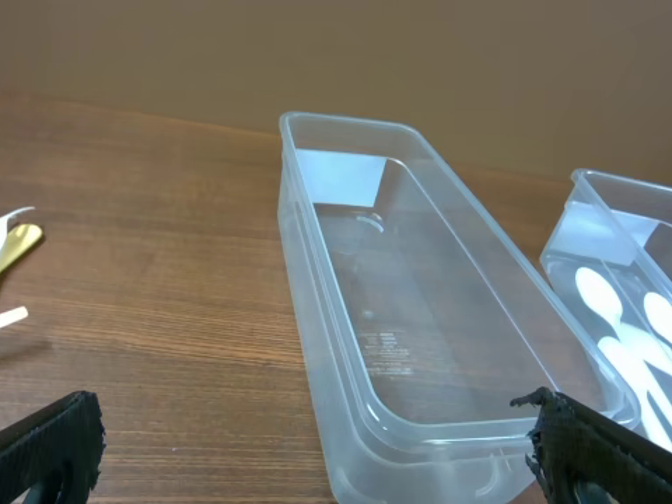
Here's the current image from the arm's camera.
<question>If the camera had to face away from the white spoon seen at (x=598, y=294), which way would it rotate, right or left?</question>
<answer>Left.</answer>
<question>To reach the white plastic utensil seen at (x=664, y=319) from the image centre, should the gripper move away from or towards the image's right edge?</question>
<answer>Towards.</answer>
